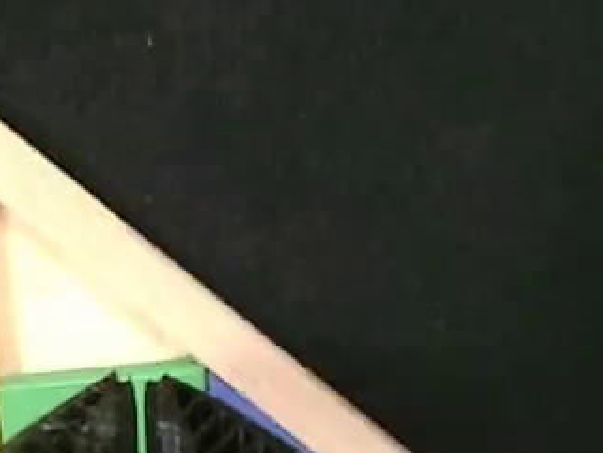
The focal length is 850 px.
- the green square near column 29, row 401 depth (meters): 0.144
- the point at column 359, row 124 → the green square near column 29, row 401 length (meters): 0.078
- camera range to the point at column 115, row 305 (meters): 0.151
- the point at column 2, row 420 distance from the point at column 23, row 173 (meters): 0.043
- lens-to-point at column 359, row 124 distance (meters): 0.161
